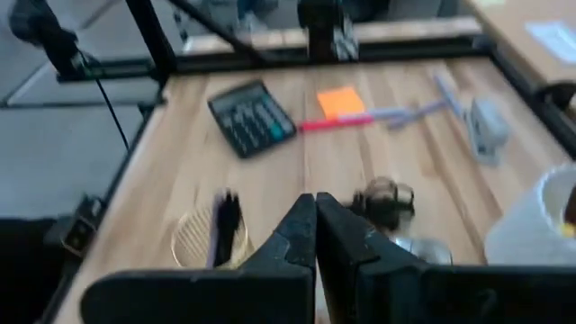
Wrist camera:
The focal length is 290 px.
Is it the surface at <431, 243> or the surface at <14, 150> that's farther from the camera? The surface at <14, 150>.
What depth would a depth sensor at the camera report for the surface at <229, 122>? 511 millimetres.
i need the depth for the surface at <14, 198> 1429 millimetres.
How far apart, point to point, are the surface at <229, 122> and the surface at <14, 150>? 1856 millimetres.
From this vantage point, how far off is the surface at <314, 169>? 461 millimetres.
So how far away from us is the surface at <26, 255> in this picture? 504 millimetres.
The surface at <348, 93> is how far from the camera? 572 millimetres.
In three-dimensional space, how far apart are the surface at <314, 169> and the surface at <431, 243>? 210 millimetres.
